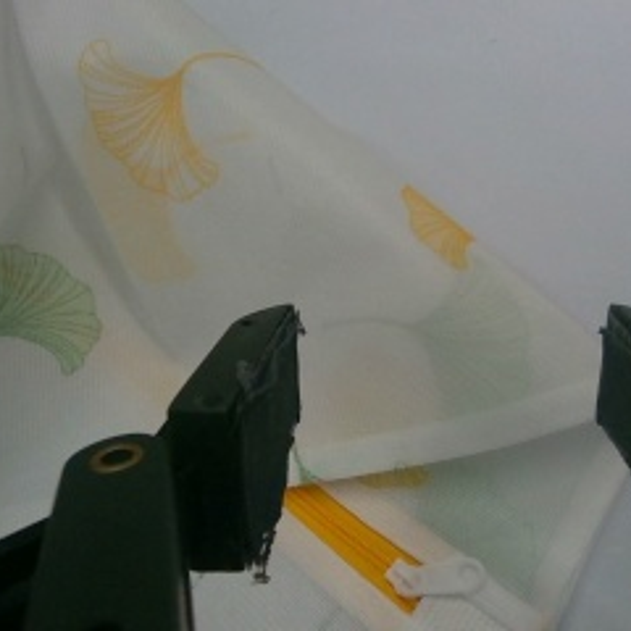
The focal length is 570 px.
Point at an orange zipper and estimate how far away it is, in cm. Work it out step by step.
Location: (350, 532)
Opposite edges: (342, 560), (368, 527)
Apparent span = √((368 - 342)² + (560 - 527)²) = 42 px
Actual span ≈ 1.1 cm
Depth = focal length · actual span / apparent span = 570 · 1.1 / 42 = 14.9 cm
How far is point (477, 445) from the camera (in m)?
0.172
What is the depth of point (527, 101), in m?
0.289
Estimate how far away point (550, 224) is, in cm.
22.8
